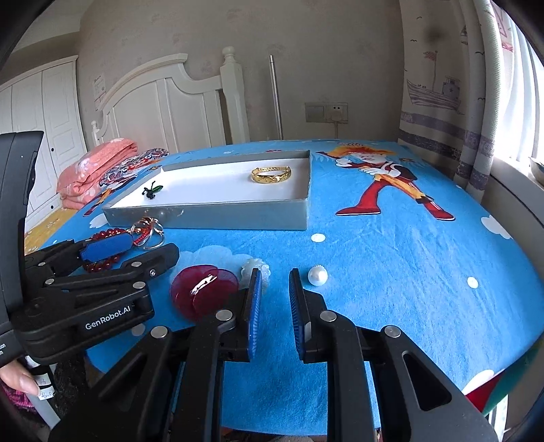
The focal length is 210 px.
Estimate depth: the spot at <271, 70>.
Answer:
around 64.9 centimeters
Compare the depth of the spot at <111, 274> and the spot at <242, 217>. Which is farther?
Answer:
the spot at <242, 217>
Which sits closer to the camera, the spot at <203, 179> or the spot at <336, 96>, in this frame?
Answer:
the spot at <203, 179>
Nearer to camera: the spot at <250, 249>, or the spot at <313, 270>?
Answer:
the spot at <313, 270>
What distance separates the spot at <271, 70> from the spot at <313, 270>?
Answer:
around 80.7 centimeters
